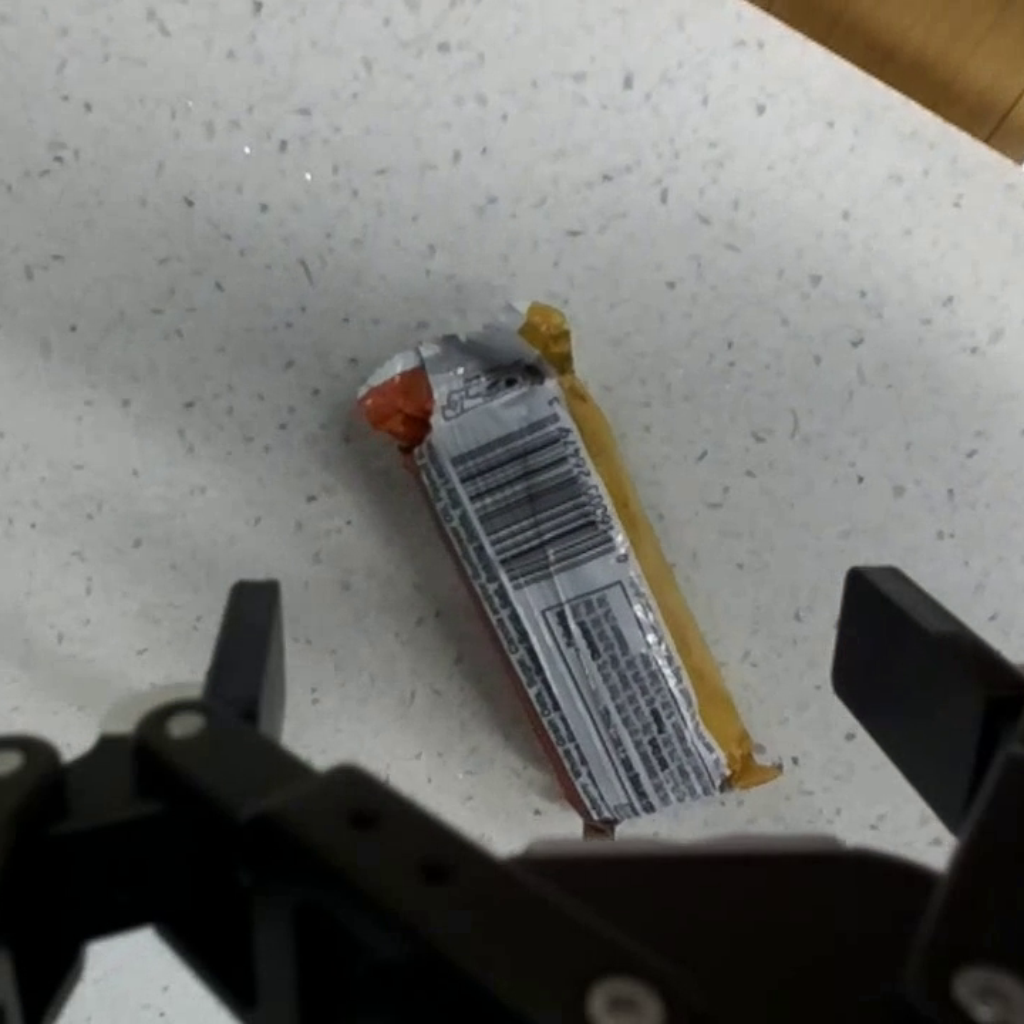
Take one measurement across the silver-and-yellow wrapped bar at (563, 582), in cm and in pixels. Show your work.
Actual span ≈ 11.4 cm
Edges: (448, 335), (669, 806)
Span in pixels = sqrt((669 - 448)^2 + (806 - 335)^2) = 520 px
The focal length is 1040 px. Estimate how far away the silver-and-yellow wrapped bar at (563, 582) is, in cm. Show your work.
Depth = focal length * actual span / span in pixels = 1040 * 11.4 / 520 = 22.8 cm
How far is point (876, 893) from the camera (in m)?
0.089
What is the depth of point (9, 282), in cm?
24.7
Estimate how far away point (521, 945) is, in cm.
7.5
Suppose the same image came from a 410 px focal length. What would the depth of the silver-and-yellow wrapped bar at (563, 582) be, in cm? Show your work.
Depth = focal length * actual span / span in pixels = 410 * 11.4 / 520 = 9.0 cm
